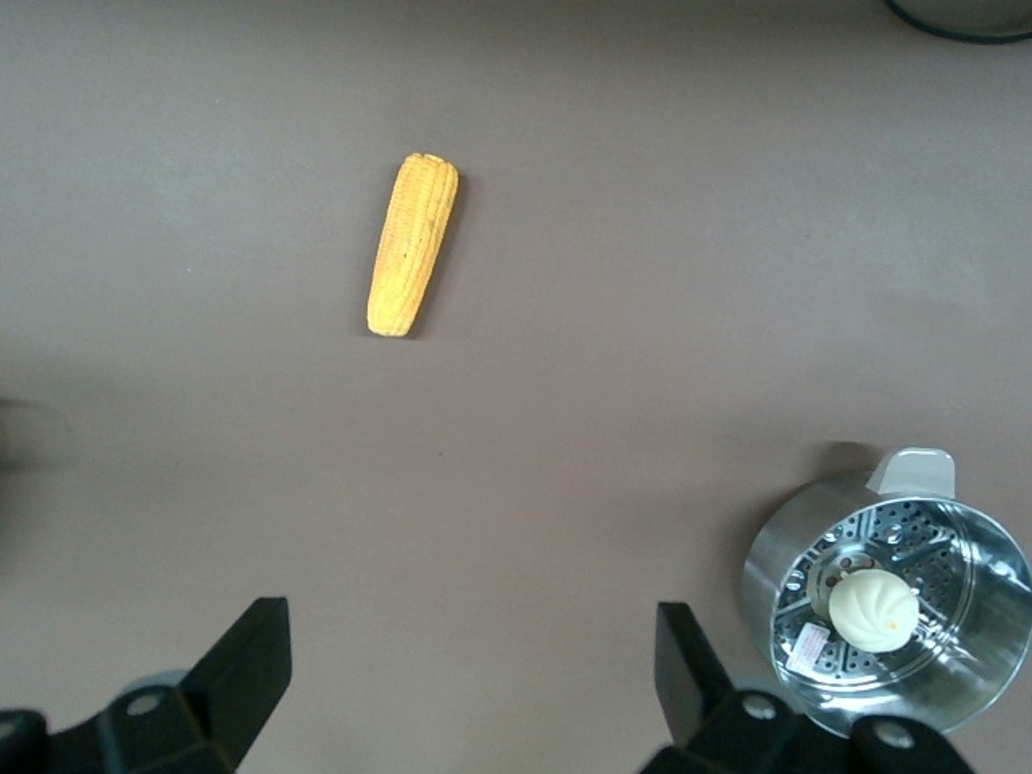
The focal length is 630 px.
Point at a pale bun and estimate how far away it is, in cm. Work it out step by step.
Position in the image: (873, 608)
Endpoints: (854, 647), (892, 572)
Size in pixels = √((892 - 854)² + (647 - 572)²) = 84 px
Real size ≈ 8.0 cm
Depth = focal length · real size / size in pixels = 630 · 8.0 / 84 = 60.0 cm
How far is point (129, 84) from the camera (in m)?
0.54
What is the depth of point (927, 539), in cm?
60.0
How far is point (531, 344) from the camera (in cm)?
58.0
